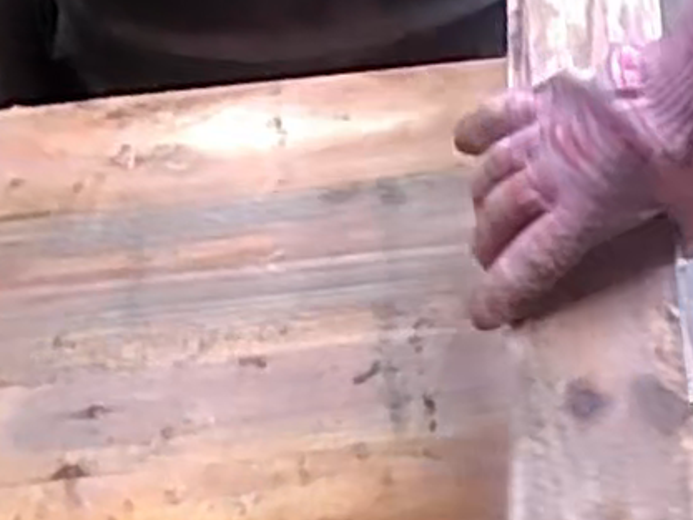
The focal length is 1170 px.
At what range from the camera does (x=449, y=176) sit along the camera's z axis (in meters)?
0.69

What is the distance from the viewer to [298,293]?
66.4 cm

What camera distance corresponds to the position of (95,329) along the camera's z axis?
0.66 meters

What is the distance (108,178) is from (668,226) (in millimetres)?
341

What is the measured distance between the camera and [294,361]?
64.2 cm

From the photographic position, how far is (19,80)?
147.0cm

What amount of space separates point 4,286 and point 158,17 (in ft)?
1.23

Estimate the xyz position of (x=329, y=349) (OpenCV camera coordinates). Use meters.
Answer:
(-0.009, 0.049, 0.644)

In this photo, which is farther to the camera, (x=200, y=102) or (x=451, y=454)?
(x=200, y=102)

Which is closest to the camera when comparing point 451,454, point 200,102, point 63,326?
point 451,454

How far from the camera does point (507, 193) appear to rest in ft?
1.81

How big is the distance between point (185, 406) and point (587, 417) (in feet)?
0.74

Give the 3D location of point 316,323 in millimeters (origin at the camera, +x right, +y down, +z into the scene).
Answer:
(-16, 35, 653)

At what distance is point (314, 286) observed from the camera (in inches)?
26.23

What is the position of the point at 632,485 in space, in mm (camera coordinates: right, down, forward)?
(125, 99, 504)

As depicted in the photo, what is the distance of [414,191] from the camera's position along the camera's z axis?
69.1 centimetres

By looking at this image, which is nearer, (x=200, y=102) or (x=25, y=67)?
(x=200, y=102)

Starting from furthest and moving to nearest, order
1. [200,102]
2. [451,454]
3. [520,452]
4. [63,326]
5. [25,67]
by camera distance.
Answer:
[25,67] > [200,102] > [63,326] > [451,454] > [520,452]

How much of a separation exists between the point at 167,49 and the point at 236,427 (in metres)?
0.49

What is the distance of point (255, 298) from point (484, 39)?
0.52m

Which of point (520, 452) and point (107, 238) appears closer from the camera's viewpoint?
point (520, 452)

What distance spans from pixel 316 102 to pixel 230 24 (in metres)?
0.28

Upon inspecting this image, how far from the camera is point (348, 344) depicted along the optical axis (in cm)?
64.5
